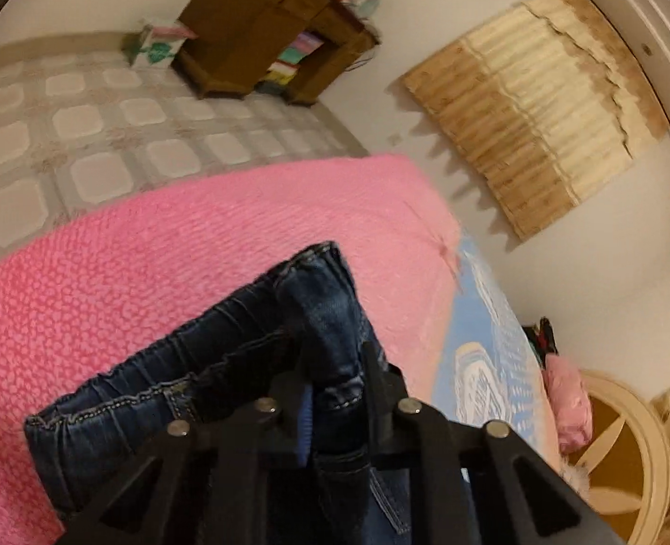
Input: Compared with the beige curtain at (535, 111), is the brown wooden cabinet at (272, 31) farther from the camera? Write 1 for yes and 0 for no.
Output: 0
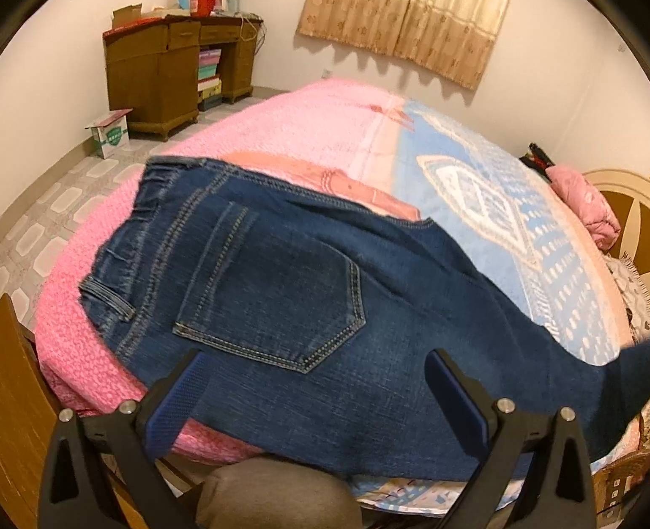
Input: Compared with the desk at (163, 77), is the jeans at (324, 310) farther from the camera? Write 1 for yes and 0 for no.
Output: 0
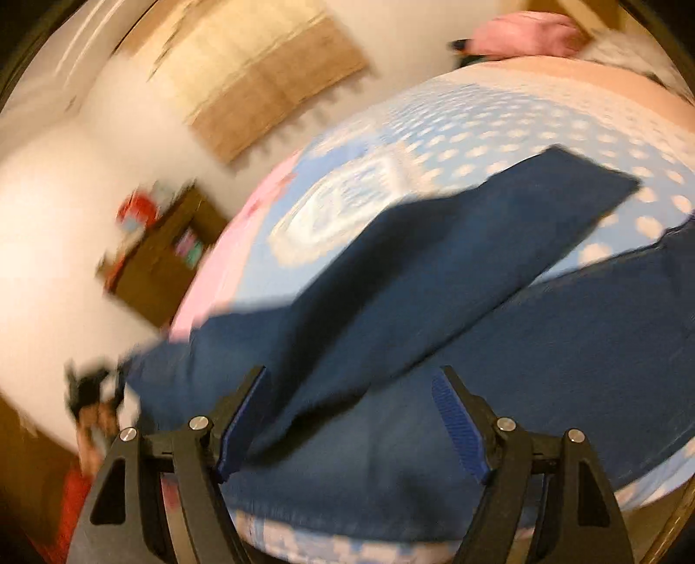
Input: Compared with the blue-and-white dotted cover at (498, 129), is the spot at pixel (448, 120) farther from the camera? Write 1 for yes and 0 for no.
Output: 1
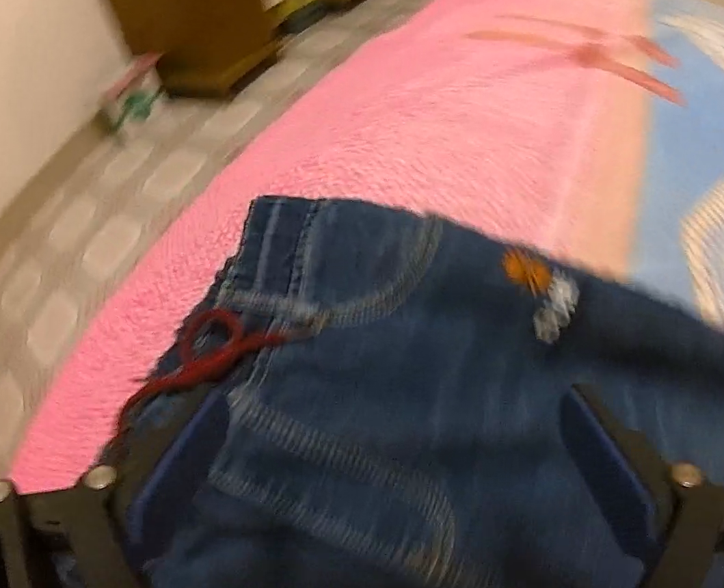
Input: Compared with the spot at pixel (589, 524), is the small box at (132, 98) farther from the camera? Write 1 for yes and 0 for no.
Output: 1
